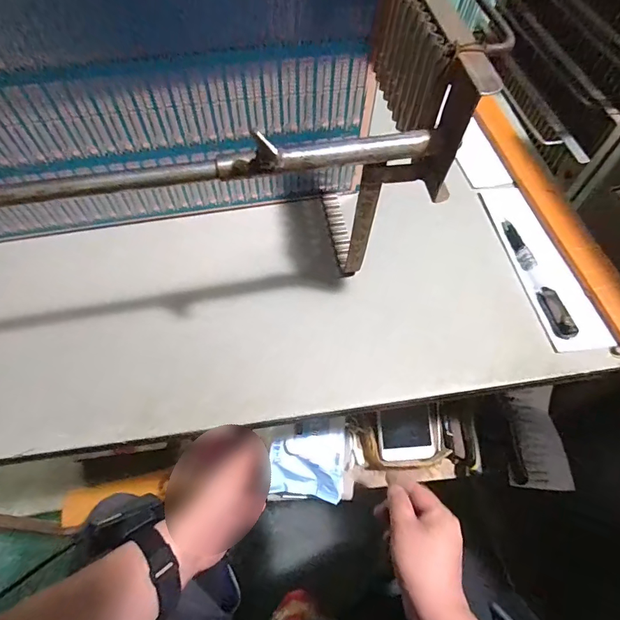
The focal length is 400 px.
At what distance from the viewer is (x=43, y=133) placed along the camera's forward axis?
0.35 metres

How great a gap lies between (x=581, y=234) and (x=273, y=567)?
3.303ft

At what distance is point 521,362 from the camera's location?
37.4 centimetres

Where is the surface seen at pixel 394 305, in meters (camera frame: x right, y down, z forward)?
(0.090, -0.005, 0.426)

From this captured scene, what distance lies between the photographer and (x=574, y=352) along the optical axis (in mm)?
370

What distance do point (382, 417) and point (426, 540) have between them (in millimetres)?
184

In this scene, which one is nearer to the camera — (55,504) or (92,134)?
(92,134)

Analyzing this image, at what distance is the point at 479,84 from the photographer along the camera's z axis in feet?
0.72

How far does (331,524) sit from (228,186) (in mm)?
911

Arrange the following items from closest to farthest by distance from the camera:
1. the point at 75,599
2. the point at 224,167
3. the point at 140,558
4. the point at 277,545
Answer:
the point at 224,167 → the point at 75,599 → the point at 140,558 → the point at 277,545

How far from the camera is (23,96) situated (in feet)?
1.05

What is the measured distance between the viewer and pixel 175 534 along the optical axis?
15.16 inches

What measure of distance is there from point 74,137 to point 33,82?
0.162 ft

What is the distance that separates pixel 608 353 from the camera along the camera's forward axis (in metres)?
0.37

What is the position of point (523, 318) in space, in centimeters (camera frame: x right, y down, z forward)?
(21.0, 0.8, 39.7)

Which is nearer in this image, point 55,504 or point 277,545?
point 55,504

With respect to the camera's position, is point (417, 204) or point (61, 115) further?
point (417, 204)

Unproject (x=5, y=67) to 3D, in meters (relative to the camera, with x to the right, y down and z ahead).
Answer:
(-0.229, -0.182, 0.303)

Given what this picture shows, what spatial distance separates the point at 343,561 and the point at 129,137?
102.6 centimetres

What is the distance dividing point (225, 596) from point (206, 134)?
95.1 cm

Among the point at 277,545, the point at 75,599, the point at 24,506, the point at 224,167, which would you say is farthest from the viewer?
the point at 277,545

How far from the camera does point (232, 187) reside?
1.461 feet

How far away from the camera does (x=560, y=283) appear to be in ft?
1.35
